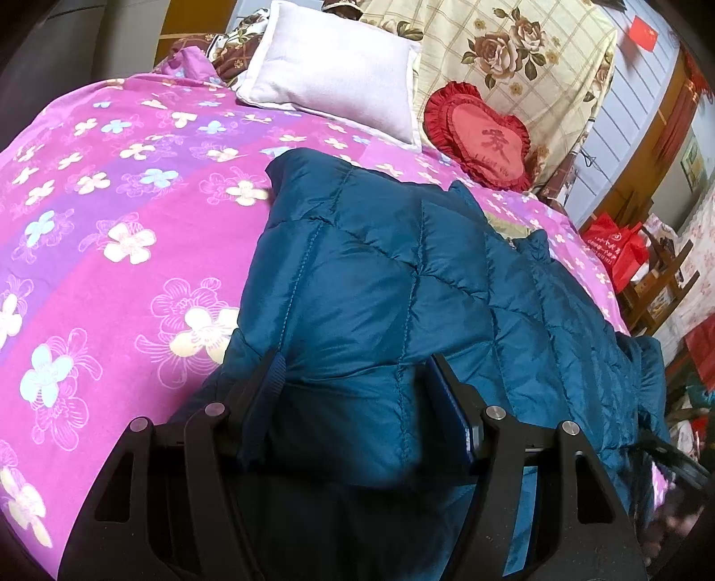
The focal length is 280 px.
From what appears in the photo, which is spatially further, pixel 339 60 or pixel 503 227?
pixel 339 60

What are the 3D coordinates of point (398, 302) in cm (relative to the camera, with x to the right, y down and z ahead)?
(2.2, 0.5, 13.3)

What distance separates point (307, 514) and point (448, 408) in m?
0.065

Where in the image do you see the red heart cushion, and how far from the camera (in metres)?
[481,139], 0.699 metres

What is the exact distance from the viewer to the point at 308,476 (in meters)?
0.086

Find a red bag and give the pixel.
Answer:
(619,248)

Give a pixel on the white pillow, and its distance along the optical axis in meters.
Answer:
(340,76), 0.440 meters

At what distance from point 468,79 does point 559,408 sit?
0.950m

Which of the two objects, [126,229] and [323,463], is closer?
[323,463]

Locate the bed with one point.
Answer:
(112, 224)

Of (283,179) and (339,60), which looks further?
(339,60)

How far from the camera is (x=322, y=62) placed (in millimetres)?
421

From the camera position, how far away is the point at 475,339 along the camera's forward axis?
13.8 centimetres

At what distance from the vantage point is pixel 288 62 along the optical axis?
40.1cm

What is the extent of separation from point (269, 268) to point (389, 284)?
5.9cm

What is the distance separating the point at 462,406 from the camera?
0.078 meters

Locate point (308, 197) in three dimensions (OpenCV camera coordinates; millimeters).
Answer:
(-26, -54, 148)

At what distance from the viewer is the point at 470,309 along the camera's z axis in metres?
0.149

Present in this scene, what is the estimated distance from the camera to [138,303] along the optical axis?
0.118 metres

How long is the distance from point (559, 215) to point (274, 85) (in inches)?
39.33

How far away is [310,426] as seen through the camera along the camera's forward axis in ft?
0.314
